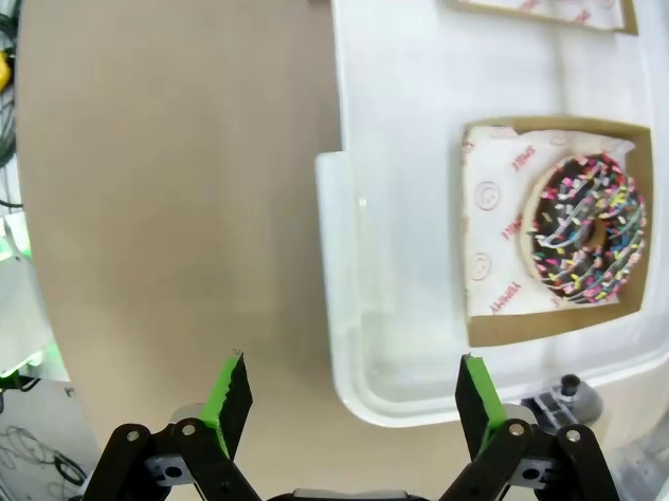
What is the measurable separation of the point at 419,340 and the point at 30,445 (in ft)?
7.60

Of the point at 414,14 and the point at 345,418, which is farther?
the point at 345,418

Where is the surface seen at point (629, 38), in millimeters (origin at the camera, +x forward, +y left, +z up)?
(187, -214, 156)

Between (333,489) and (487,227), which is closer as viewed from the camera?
(487,227)

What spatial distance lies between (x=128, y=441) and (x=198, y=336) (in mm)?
168

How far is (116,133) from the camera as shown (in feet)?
0.73

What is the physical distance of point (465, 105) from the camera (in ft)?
0.69

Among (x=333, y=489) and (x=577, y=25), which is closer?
(x=577, y=25)

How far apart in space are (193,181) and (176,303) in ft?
0.28

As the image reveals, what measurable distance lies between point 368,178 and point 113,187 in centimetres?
17.2

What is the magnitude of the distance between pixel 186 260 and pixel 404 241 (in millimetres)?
142

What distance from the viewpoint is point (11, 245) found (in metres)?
0.37

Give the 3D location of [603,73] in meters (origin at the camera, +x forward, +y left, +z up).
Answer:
(0.199, -0.186, 0.124)

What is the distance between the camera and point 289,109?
220 mm

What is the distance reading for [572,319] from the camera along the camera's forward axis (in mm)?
221

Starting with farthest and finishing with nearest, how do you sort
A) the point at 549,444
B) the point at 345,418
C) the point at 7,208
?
1. the point at 7,208
2. the point at 345,418
3. the point at 549,444

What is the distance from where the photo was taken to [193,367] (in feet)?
0.86

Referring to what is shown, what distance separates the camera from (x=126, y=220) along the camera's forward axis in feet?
0.78

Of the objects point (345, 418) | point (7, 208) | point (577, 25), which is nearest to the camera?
point (577, 25)

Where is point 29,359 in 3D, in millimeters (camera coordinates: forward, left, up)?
(369, 395, -139)

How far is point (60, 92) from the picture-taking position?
21.5 centimetres

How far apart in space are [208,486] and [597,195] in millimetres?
234

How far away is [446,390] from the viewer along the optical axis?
24.6cm
